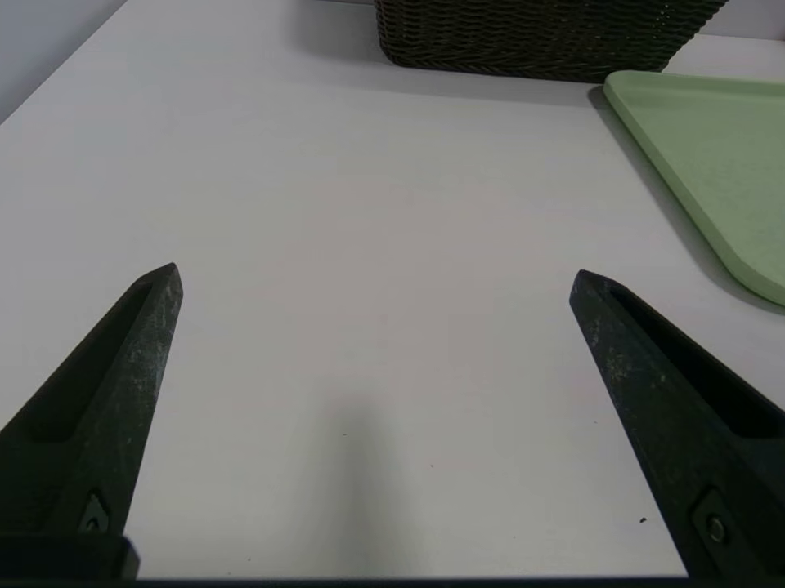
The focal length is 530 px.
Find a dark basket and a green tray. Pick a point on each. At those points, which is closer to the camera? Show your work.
Dark basket: at (540, 37), depth ~ 40.8 cm
Green tray: at (754, 162), depth ~ 35.4 cm
Compare the depths: 35.4 < 40.8
Closer to the camera: green tray
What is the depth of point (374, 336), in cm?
22.9
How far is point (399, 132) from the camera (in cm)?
35.9
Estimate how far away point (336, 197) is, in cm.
30.1
